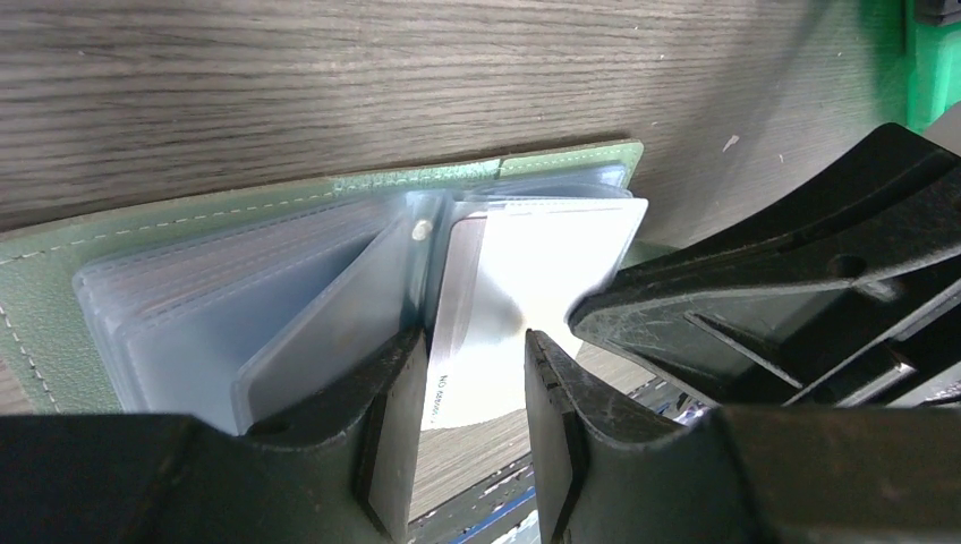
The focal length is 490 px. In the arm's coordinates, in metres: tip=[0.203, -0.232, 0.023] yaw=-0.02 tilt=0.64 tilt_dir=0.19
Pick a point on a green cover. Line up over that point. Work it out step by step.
Green cover: pixel (48, 351)
Where the gripper would land: (472, 333)
Error right in the image ≈ -0.087 m
Error up in the image ≈ 0.043 m (measured in the arm's xy plane; from this camera angle, the point appears below the landing spot)
Image right, in the arm's axes = (cos(yaw), sin(yaw)) = (cos(-0.02), sin(-0.02)) = (1.000, -0.020)
Image up, in the arm's axes = (-sin(yaw), cos(yaw)) = (0.020, 1.000)
Move = error right × image right + error up × image up = -0.087 × (1.000, -0.020) + 0.043 × (0.020, 1.000) = (-0.086, 0.045) m
New position = tip + move = (0.203, -0.232) + (-0.086, 0.045) = (0.117, -0.187) m
Distance to move = √((-0.086)² + 0.045²) = 0.097 m
Lined up before the move (within 0.02 m)? 0.097 ≥ 0.02, so no
